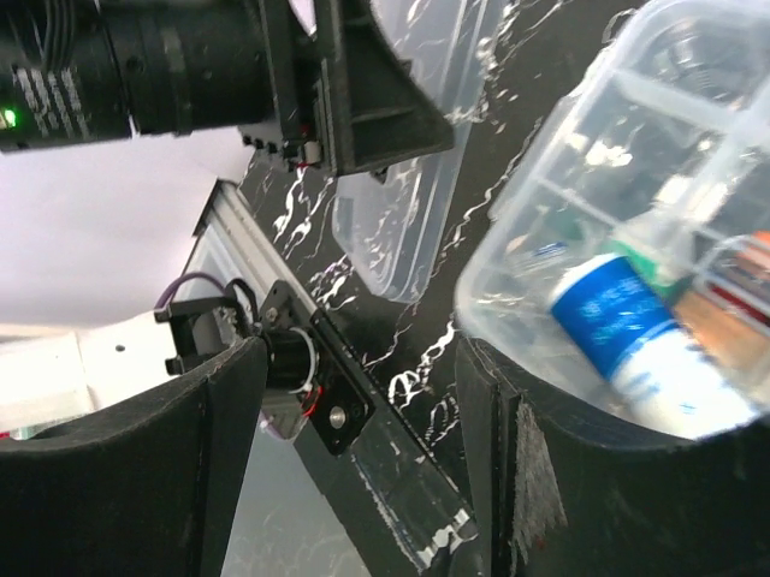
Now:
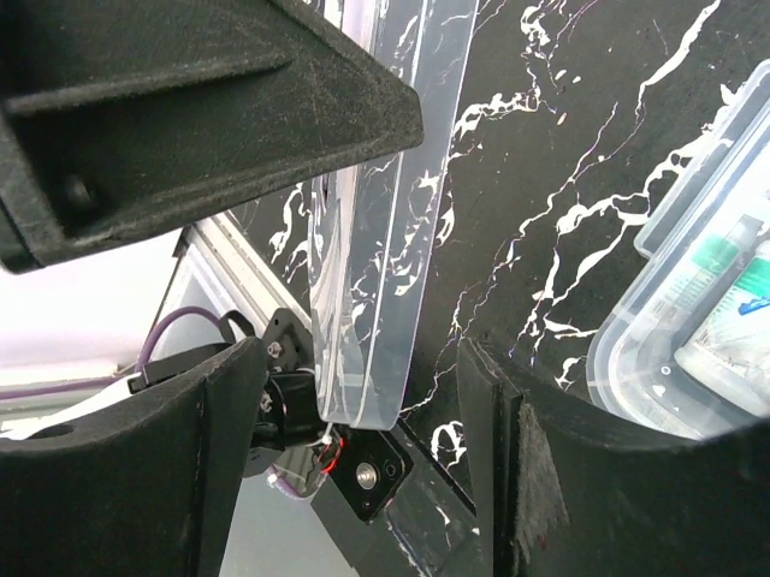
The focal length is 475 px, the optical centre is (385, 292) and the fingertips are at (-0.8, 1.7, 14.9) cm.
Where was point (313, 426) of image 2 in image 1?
[298, 375]
